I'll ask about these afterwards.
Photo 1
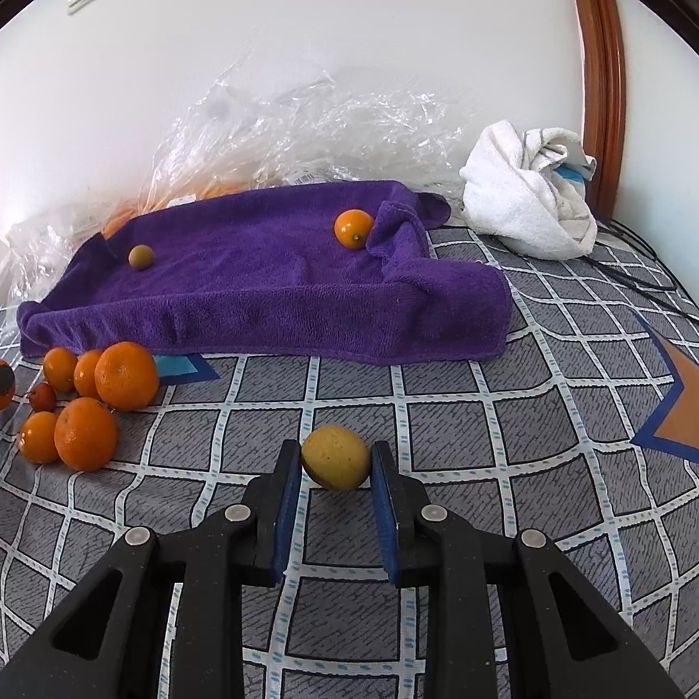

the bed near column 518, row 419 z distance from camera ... 5 inches
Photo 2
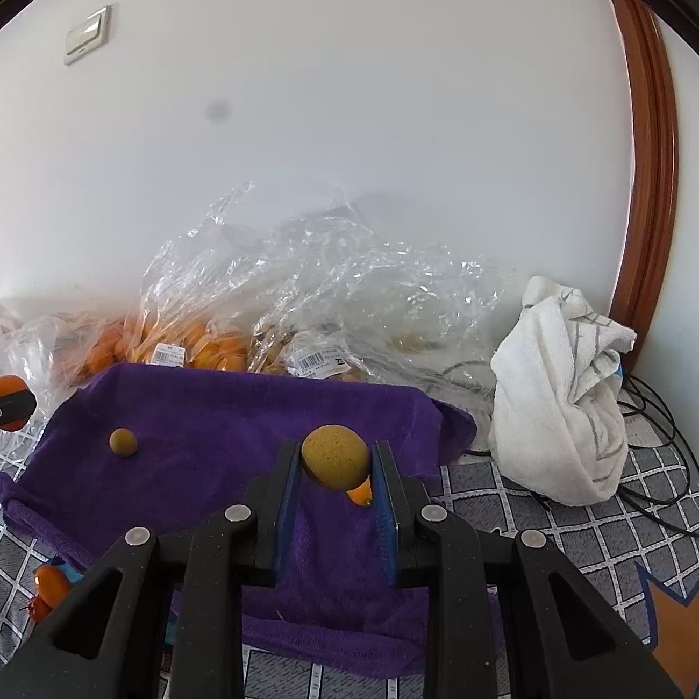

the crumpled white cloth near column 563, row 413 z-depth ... 8 inches
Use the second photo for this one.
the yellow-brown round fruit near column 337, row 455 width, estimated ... 1 inch
